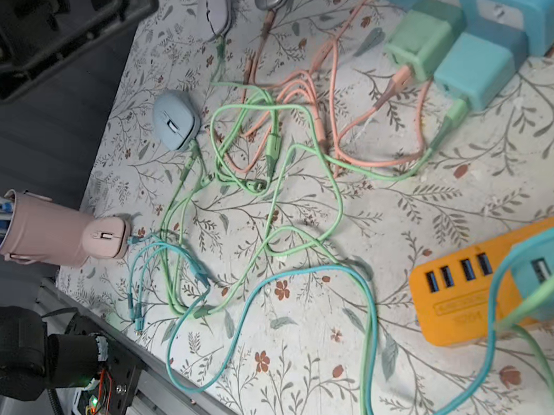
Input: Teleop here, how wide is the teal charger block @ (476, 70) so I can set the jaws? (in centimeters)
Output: 4.2 cm
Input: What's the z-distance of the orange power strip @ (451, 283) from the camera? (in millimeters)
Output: 217 mm
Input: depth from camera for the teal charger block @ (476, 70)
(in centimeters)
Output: 23.8 cm
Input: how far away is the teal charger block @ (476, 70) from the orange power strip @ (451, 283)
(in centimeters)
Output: 13.5 cm
